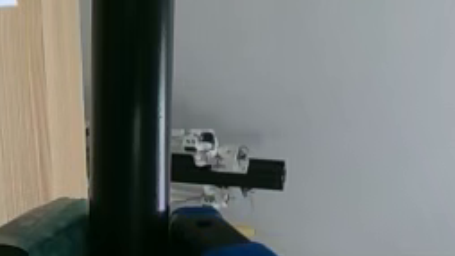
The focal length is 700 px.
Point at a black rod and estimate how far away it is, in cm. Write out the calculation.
Pixel: (135, 20)
Opposite edges: (90, 214), (167, 215)
Size in the image = sqrt((167 - 90)^2 + (215 - 214)^2) = 77 px
Actual size ≈ 1.3 cm
Distance from the camera = focal length * actual size / size in the image = 700 * 1.3 / 77 = 11.8 cm
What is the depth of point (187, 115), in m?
1.956
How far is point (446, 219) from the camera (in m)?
2.088
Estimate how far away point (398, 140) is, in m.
1.850
